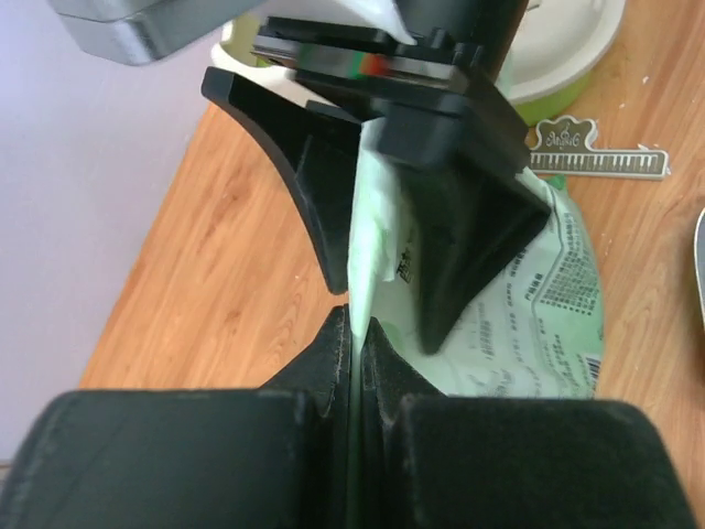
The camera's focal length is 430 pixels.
Input: Need depth of the spot at pixel [312, 122] from the camera.
Output: 179 mm
Input: Say the depth of the spot at pixel [611, 387].
Output: 302 mm
Input: How far back from the lens is the spot at pixel [205, 160]?
Output: 624 mm
Input: Determine whether the spot at pixel [407, 58] is positioned at a distance of less than 49 mm from the camera.
Output: no
Input: I'd like the distance from the camera to the spot at pixel [348, 53].
Output: 114 mm
Input: Say the depth of the spot at pixel [203, 379].
Output: 507 mm
